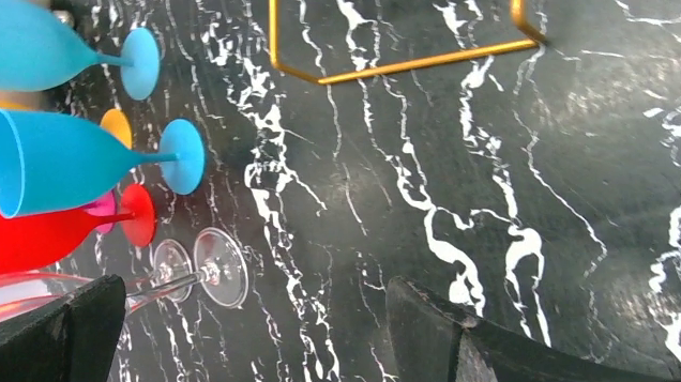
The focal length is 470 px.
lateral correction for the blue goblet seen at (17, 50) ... left
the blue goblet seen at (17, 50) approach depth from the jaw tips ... 27.5cm
